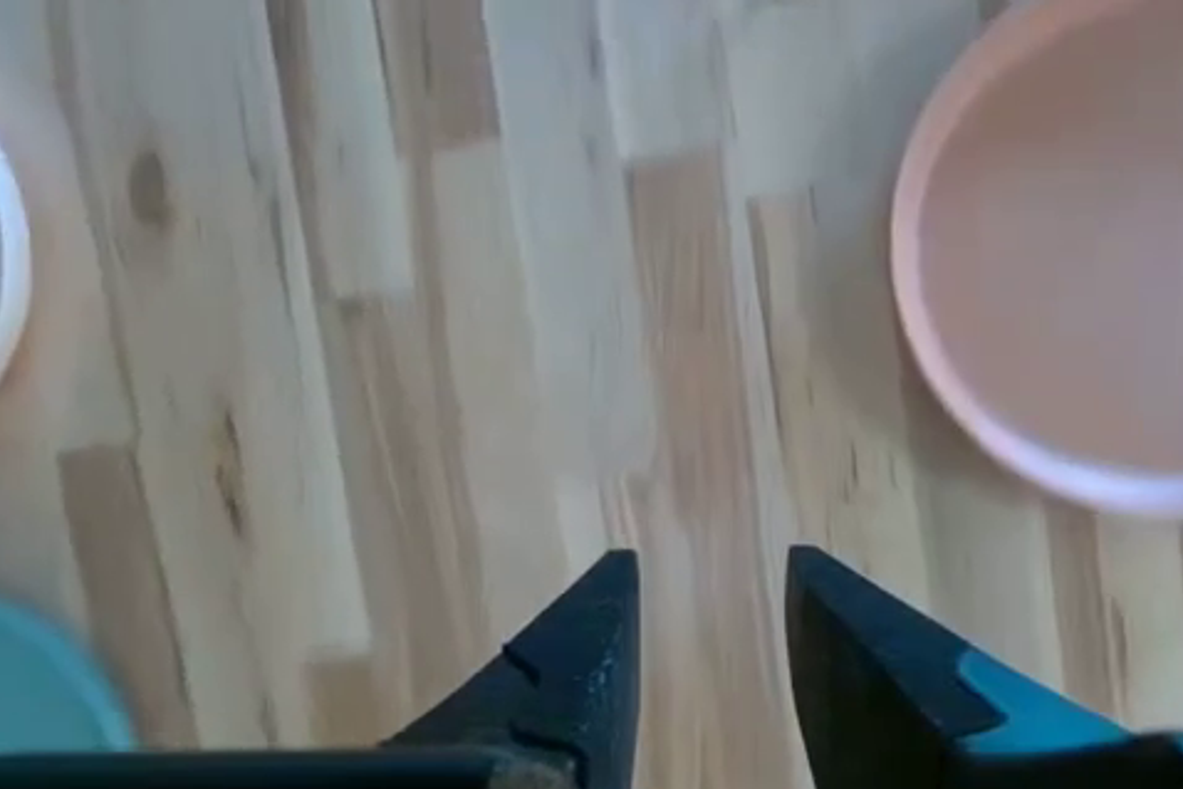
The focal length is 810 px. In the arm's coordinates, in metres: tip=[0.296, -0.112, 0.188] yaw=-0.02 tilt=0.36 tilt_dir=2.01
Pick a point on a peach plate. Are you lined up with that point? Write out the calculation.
Peach plate: pixel (1142, 248)
Spot straight below the gripper: (751, 474)
Gap right in the image ≈ 0.135 m
Gap up in the image ≈ 0.081 m
Image right, in the arm's axes = (cos(yaw), sin(yaw)) = (cos(-0.02), sin(-0.02)) = (1.000, -0.020)
Image up, in the arm's axes = (-sin(yaw), cos(yaw)) = (0.020, 1.000)
Move = gap right × image right + gap up × image up = 0.135 × (1.000, -0.020) + 0.081 × (0.020, 1.000) = (0.137, 0.078) m
Goal = tip + move = (0.296, -0.112) + (0.137, 0.078) = (0.433, -0.034) m
Distance to move = √(0.137² + 0.078²) = 0.158 m
Lined up (within 0.02 m)? 0.158 ≥ 0.02, so no
